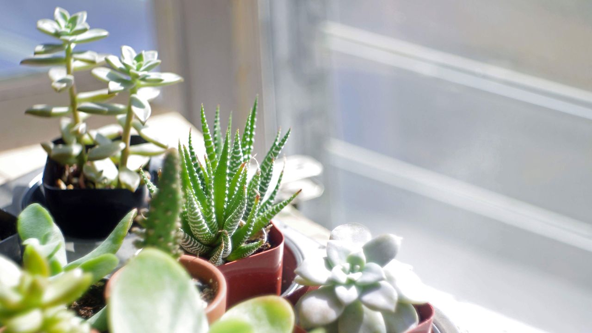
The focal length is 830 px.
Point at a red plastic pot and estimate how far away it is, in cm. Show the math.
Position in the image: (255, 272)
Edges: (226, 301), (283, 244)
Apparent size = √((283 − 226)² + (301 − 244)²) = 81 px
True size ≈ 4.5 cm
Distance from the camera = focal length × true size / apparent size = 830 × 4.5 / 81 = 46.1 cm
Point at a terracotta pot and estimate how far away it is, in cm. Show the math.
Position in the image: (200, 275)
Edges: (114, 272), (226, 288)
Apparent size = √((226 − 114)² + (288 − 272)²) = 113 px
True size ≈ 5.6 cm
Distance from the camera = focal length × true size / apparent size = 830 × 5.6 / 113 = 41.1 cm
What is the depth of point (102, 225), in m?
0.55
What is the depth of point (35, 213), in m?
0.43
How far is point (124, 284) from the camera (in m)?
0.34
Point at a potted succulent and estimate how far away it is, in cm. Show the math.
Position in the image: (105, 151)
Edges: (85, 12), (99, 236)
Apparent size = √((99 − 85)² + (236 − 12)²) = 224 px
True size ≈ 14.8 cm
Distance from the camera = focal length × true size / apparent size = 830 × 14.8 / 224 = 54.8 cm
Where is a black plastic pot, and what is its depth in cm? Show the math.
Position in the image: (89, 204)
Edges: (46, 203), (147, 204)
Apparent size = √((147 − 46)² + (204 − 203)²) = 101 px
True size ≈ 6.6 cm
Distance from the camera = focal length × true size / apparent size = 830 × 6.6 / 101 = 54.2 cm
